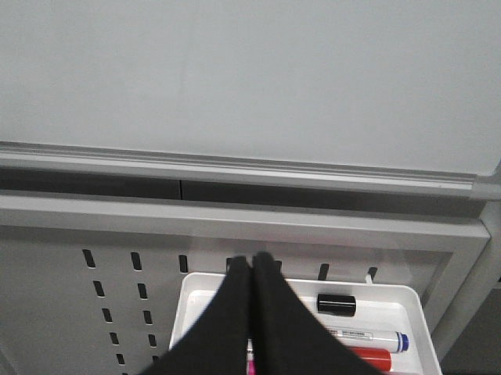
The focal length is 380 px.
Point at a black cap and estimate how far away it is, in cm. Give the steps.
Location: (337, 303)
Endpoints: (316, 304), (355, 306)
Span in the image = √((355 − 316)² + (306 − 304)²) = 39 px
Physical span ≈ 3.3 cm
Distance from the camera = focal length × physical span / span in the image = 380 × 3.3 / 39 = 32.2 cm
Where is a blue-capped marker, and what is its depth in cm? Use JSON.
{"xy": [368, 338], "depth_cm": 30.5}
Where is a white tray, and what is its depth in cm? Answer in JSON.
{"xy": [407, 300], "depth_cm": 33.0}
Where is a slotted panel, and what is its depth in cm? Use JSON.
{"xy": [118, 297], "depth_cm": 37.5}
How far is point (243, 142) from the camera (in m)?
0.25
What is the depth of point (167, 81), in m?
0.23
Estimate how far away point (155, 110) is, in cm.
23.8
